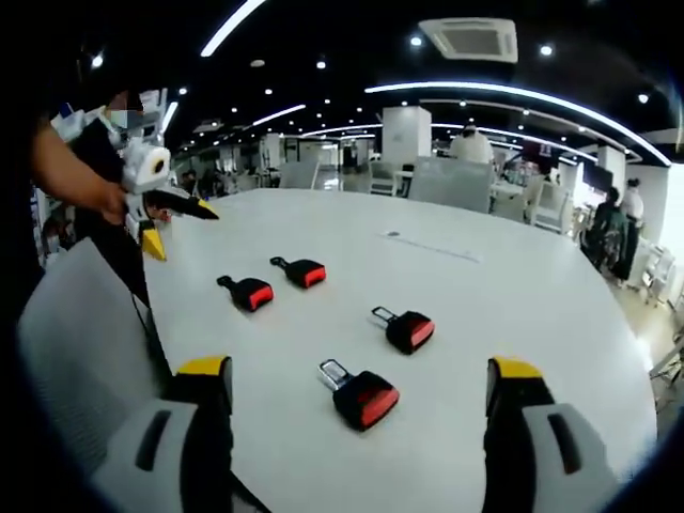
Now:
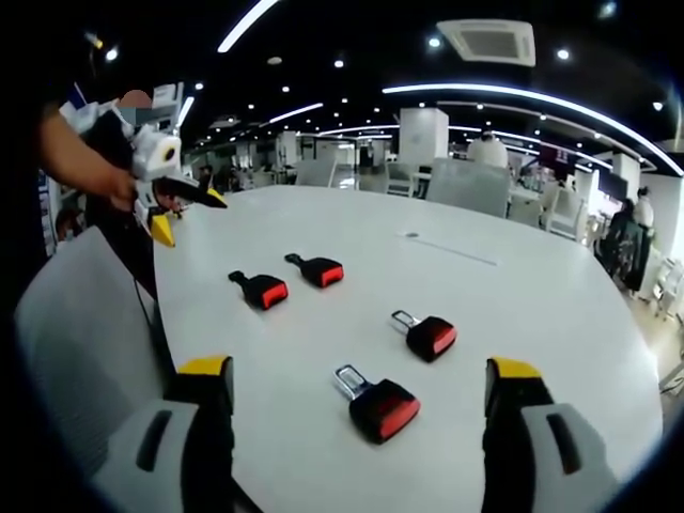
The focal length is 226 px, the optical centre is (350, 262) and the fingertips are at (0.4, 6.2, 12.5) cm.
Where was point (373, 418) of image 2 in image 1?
[355, 407]
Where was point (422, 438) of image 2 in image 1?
[404, 425]
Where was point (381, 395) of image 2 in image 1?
[361, 386]
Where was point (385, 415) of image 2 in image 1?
[366, 404]
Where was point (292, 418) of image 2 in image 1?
[280, 410]
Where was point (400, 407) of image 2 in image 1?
[380, 396]
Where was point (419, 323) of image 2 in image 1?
[398, 318]
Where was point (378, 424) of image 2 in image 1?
[360, 413]
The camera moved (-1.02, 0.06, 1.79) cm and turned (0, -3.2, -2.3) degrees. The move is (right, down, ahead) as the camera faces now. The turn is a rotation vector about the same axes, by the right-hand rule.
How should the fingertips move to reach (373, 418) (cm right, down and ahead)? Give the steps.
In image 1: (355, 407)
Lens distortion: too large to triangulate
Estimated depth ≈ 14.8 cm
Right of the camera ≈ 1.8 cm
Down from the camera ≈ 12.5 cm
Offset = (right, down, depth) − fingertips = (1.8, 12.5, 14.8) − (0.4, 6.2, 12.5) = (1.4, 6.3, 2.3) cm
Between the fingers? no
